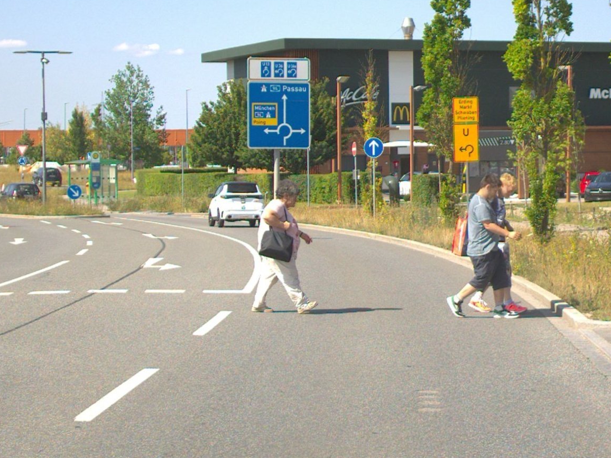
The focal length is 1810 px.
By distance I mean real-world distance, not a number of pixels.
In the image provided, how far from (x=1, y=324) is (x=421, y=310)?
489cm

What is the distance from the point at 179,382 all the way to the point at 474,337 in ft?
15.2

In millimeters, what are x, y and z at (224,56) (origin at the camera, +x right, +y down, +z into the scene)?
(-3136, -6640, 70254)

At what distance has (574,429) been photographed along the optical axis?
11.1m

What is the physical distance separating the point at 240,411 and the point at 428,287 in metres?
13.0

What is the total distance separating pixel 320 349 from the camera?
15.9 m

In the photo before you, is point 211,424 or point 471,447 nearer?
point 471,447

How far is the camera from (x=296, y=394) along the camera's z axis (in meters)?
12.7

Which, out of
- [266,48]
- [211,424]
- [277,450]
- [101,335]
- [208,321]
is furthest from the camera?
[266,48]

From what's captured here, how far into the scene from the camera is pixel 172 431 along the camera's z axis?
35.7 feet

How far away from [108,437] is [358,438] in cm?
148

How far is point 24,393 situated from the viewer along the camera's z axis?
12678 mm

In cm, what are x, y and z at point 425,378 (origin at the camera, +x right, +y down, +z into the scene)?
(91, 113, 1379)

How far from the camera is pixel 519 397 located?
1283 centimetres

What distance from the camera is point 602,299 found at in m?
20.7

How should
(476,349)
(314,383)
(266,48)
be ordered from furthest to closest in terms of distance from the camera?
(266,48)
(476,349)
(314,383)

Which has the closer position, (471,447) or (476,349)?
(471,447)

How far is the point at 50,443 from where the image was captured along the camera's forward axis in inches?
404

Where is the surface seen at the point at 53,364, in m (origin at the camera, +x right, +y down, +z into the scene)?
(-2.03, 1.08, 14.68)

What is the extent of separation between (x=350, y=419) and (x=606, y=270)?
39.8 feet

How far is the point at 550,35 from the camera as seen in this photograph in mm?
33639

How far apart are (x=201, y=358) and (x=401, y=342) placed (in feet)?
7.87

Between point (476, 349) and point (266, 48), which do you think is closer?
point (476, 349)
